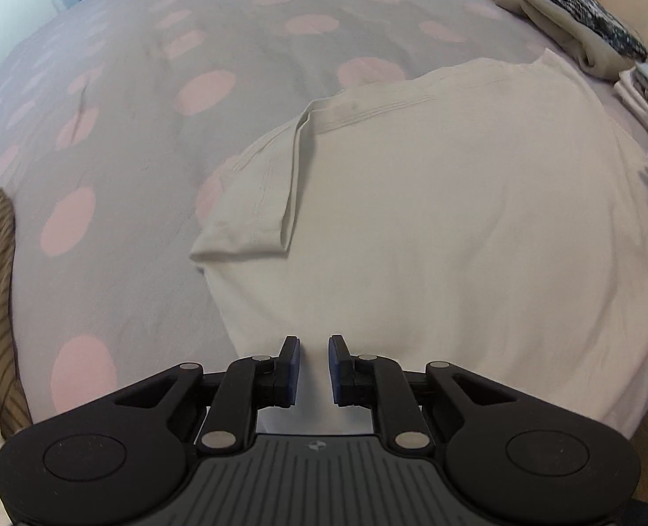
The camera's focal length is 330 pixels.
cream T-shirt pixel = column 447, row 236
